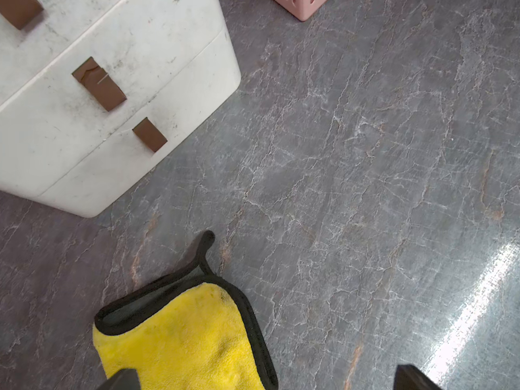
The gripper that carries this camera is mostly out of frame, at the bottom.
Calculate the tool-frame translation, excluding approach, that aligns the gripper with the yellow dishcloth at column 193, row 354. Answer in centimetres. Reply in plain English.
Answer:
To line the gripper up with the yellow dishcloth at column 193, row 354 in its own frame, it should move 7.5 cm left and 14.1 cm down.
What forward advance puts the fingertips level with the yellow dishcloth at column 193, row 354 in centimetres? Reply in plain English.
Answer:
The forward offset of the yellow dishcloth at column 193, row 354 from the gripper's fingertips along the gripper's axis is 12.5 cm.
